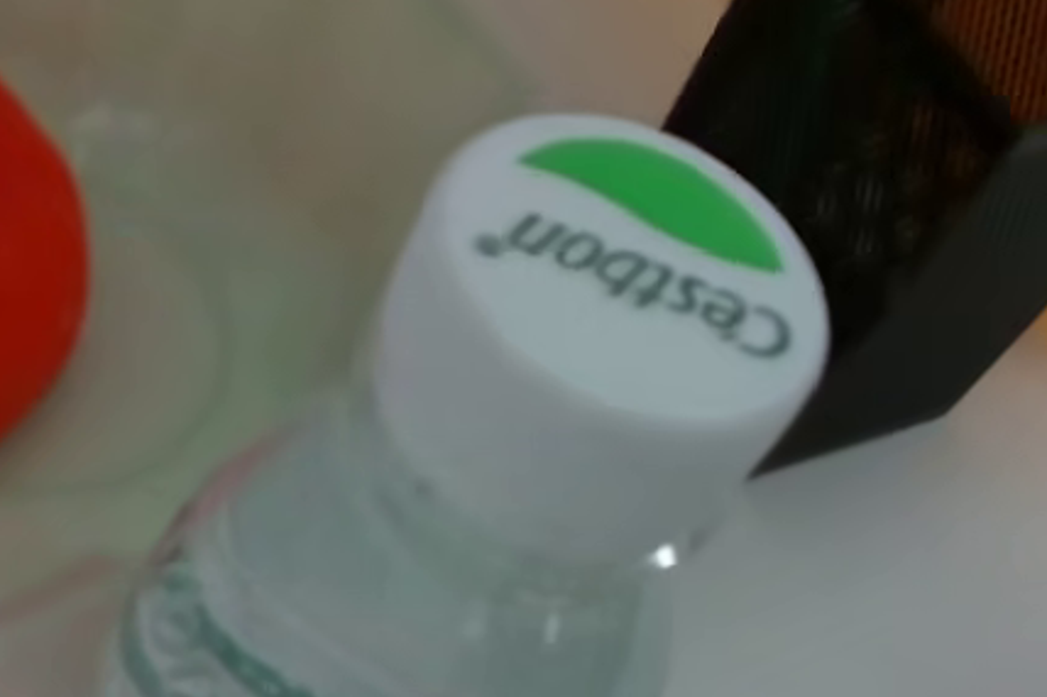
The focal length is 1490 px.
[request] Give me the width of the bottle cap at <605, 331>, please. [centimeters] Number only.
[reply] 3.0
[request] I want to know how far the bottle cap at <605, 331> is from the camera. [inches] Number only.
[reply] 4.1
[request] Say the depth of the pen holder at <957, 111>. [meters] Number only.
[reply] 0.272
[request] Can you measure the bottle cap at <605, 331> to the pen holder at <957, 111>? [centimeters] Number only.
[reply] 19.8
